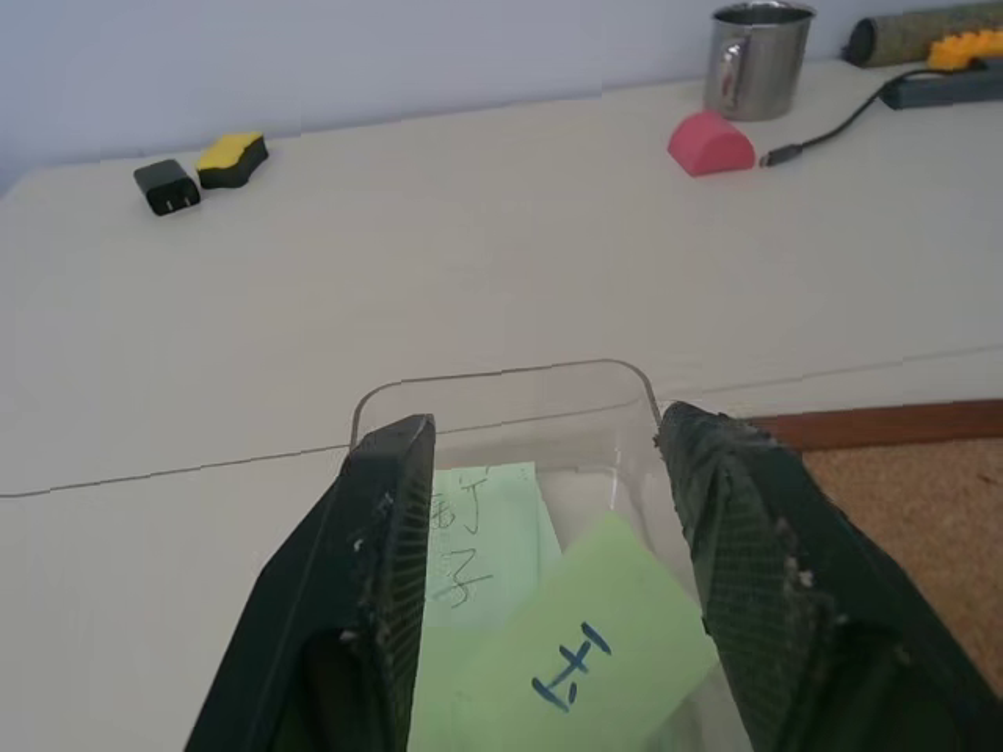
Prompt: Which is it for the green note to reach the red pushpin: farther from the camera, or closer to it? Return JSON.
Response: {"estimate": "farther"}

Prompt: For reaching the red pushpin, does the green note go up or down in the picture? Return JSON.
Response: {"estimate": "up"}

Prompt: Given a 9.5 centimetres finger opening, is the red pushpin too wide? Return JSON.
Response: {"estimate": false}

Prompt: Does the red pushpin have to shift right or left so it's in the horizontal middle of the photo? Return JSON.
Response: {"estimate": "left"}

